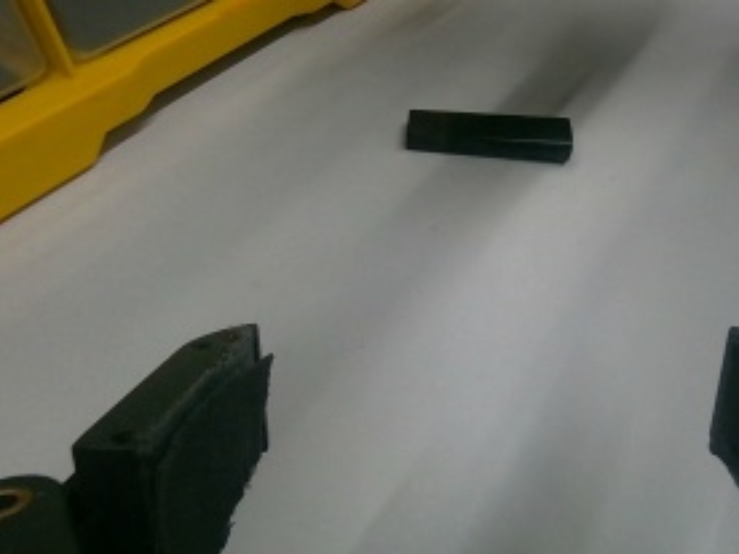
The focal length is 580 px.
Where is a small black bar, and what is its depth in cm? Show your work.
Position in the image: (448, 132)
Opposite edges: (407, 129), (570, 141)
Span in the image = √((570 − 407)² + (141 − 129)²) = 163 px
True span ≈ 6.0 cm
Depth = focal length × true span / span in the image = 580 × 6.0 / 163 = 21.3 cm
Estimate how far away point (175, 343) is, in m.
0.164
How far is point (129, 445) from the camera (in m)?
0.064
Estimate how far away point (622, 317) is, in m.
0.180
